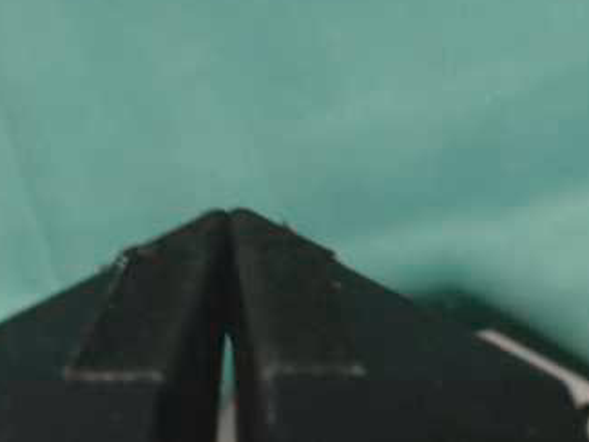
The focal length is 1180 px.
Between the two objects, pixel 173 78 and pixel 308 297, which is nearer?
pixel 308 297

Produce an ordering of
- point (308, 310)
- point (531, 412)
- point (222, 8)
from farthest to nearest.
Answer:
1. point (222, 8)
2. point (308, 310)
3. point (531, 412)

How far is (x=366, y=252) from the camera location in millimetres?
395

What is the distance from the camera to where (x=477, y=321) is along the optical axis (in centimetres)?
40.3

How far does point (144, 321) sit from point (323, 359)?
1.9 cm

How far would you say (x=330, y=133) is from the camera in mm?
382

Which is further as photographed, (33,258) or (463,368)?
(33,258)

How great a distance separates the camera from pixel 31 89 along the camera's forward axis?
1.242 feet

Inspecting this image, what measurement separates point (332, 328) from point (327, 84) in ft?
0.914

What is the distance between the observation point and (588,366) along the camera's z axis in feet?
1.334

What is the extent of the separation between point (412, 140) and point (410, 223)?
0.028 metres

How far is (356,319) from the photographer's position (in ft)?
0.350

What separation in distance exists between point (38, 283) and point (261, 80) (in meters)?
0.105

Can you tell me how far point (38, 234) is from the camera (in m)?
0.395

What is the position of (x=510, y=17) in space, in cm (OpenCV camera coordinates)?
(6.7, -6.4, 37.0)

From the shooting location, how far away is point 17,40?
1.224ft

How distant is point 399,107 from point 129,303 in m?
0.276

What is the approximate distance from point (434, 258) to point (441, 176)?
0.093ft

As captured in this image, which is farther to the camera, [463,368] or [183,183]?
[183,183]

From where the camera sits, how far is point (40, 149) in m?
0.385

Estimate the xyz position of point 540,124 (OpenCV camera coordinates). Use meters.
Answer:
(0.079, -0.031, 0.381)

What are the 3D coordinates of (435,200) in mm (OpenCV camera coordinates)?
(46, -7, 389)

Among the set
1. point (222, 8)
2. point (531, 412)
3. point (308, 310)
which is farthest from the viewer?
point (222, 8)
